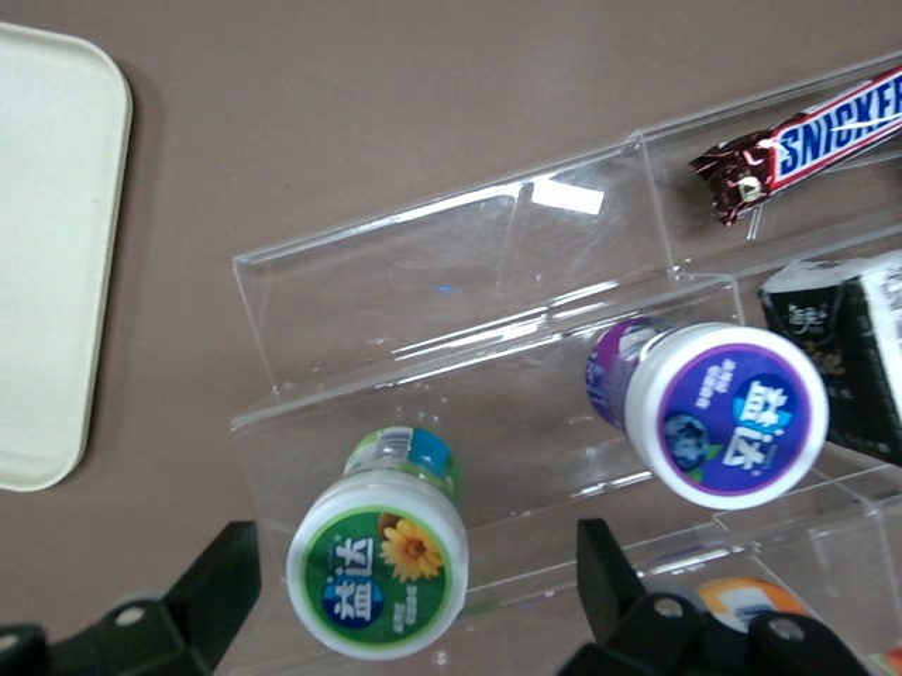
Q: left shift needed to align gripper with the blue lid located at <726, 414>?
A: No.
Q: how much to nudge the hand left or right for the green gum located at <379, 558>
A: 1.3cm left.
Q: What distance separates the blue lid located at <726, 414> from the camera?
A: 15.6cm.
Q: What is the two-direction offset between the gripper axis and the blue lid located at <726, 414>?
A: 8.7cm right and 3.1cm up.
